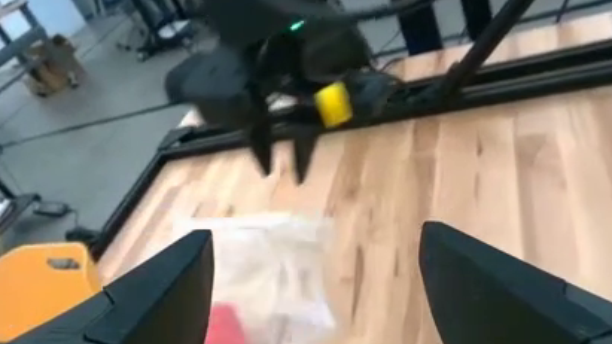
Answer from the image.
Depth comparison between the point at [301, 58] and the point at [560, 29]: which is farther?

point at [560, 29]

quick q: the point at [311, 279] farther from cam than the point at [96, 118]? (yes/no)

No.

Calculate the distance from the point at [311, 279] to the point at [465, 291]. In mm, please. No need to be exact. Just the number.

456

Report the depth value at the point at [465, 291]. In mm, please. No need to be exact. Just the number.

88

